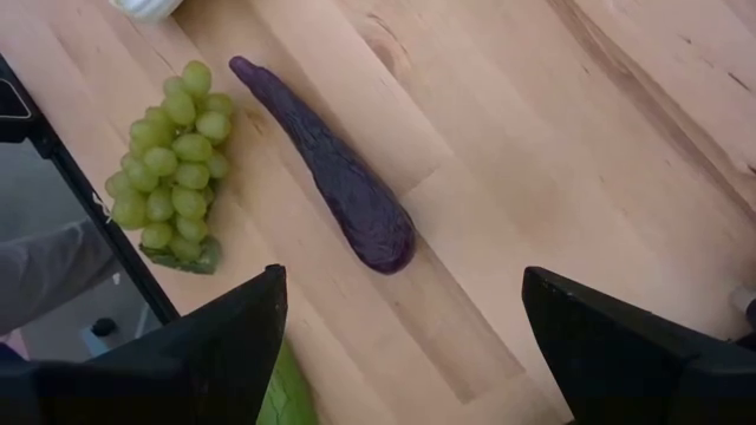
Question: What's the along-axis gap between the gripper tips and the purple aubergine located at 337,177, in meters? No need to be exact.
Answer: about 0.11 meters

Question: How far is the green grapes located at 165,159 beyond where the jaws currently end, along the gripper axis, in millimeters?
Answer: about 129 millimeters

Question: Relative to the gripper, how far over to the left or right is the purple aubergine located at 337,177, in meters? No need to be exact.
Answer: 0.03 meters left

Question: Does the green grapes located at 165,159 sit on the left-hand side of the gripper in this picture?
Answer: yes

